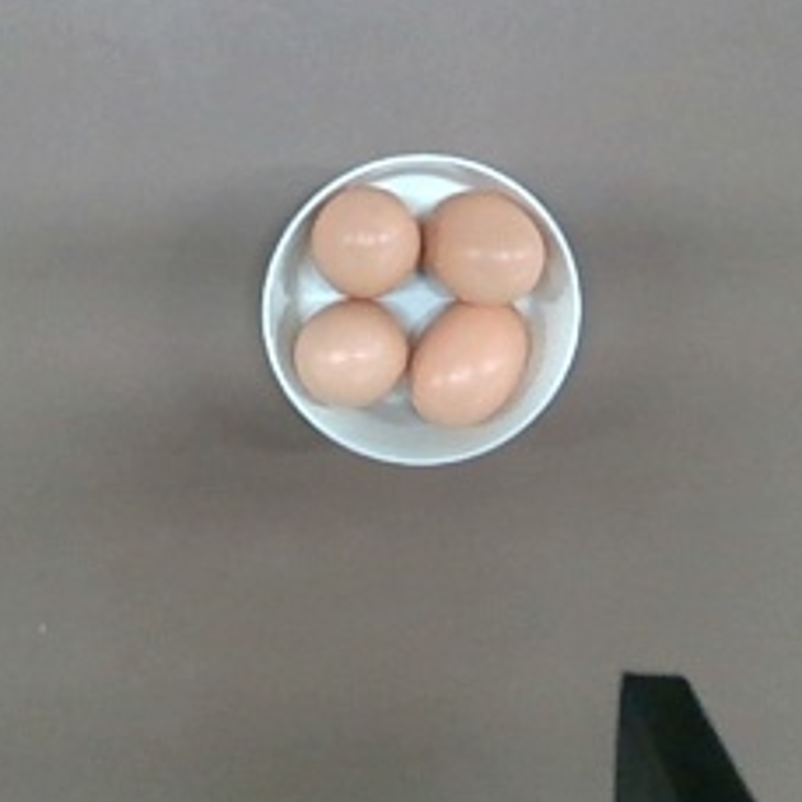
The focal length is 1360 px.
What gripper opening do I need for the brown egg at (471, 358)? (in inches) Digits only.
1.7
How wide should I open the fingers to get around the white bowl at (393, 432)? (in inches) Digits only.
4.8
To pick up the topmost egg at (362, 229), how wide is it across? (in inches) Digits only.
1.5
